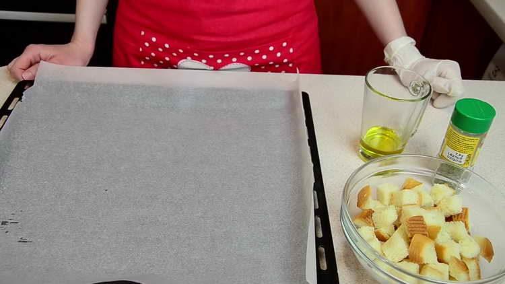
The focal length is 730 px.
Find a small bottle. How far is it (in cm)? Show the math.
Pixel: (466, 132)
Opposite edges: (454, 163), (479, 99)
Apparent size = √((479 - 454)² + (163 - 99)²) = 69 px
Physical size ≈ 8.3 cm
Distance = focal length × physical size / apparent size = 730 × 8.3 / 69 = 87.8 cm
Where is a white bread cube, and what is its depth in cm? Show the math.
Pixel: (396, 245)
Opposite edges: (391, 260), (403, 226)
Apparent size = √((403 - 391)² + (260 - 226)²) = 36 px
Physical size ≈ 4.0 cm
Distance = focal length × physical size / apparent size = 730 × 4.0 / 36 = 81.1 cm
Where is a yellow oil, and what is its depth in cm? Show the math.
Pixel: (380, 143)
Opposite edges: (359, 147), (401, 139)
Apparent size = √((401 - 359)² + (147 - 139)²) = 43 px
Physical size ≈ 5.7 cm
Distance = focal length × physical size / apparent size = 730 × 5.7 / 43 = 96.8 cm
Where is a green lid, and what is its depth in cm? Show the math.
Pixel: (473, 116)
Opposite edges: (452, 114), (493, 118)
Apparent size = √((493 - 452)² + (118 - 114)²) = 41 px
Physical size ≈ 5.0 cm
Distance = focal length × physical size / apparent size = 730 × 5.0 / 41 = 89.0 cm
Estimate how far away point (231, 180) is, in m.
0.945
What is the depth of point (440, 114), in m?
1.071
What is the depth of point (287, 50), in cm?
118.8
